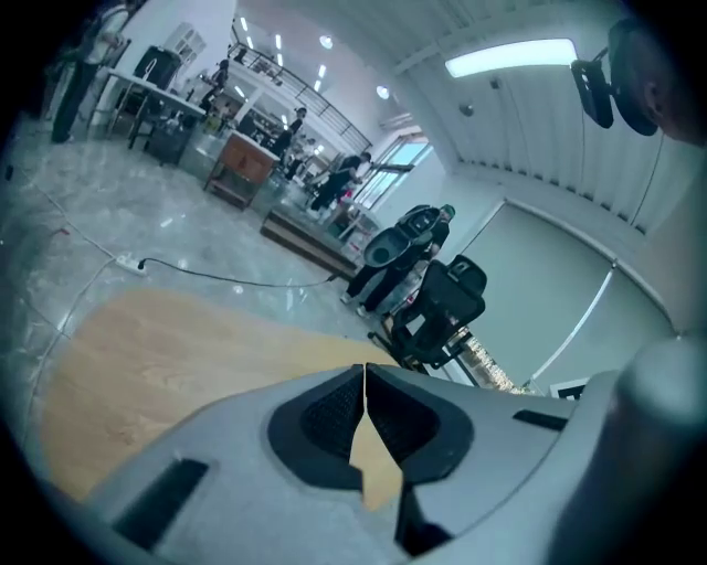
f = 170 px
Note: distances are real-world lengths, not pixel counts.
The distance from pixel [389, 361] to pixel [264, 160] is 2.14 meters.
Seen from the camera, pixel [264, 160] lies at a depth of 1.42 meters.
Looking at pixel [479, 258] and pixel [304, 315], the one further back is pixel [479, 258].
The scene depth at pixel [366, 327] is 1.75 meters.
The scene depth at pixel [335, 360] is 0.48 meters.
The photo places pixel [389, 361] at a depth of 0.67 meters.
